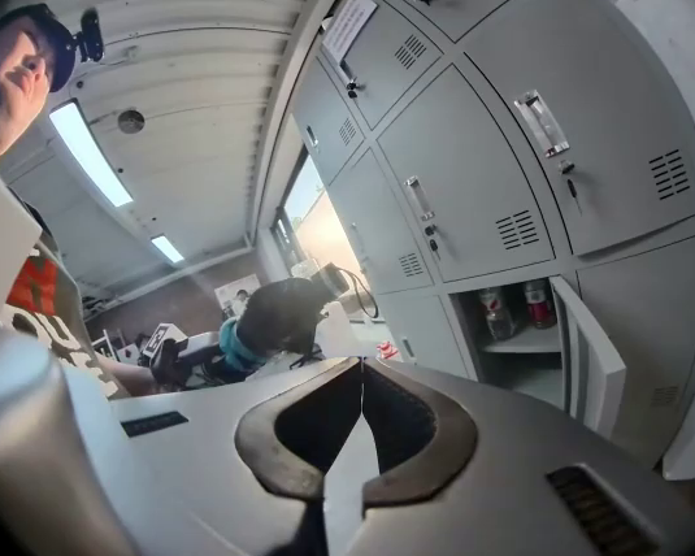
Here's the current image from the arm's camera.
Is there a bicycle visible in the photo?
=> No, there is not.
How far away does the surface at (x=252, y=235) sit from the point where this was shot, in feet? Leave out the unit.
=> 14.1
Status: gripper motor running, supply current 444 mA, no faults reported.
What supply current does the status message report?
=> 444 mA
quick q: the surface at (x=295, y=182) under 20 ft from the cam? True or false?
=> True.
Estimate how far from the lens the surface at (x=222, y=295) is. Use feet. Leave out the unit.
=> 13.9
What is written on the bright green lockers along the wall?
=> The lockers are grey, not bright green.
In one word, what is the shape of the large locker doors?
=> Rectangular
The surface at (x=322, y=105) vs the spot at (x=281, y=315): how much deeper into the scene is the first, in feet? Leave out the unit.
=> 1.1
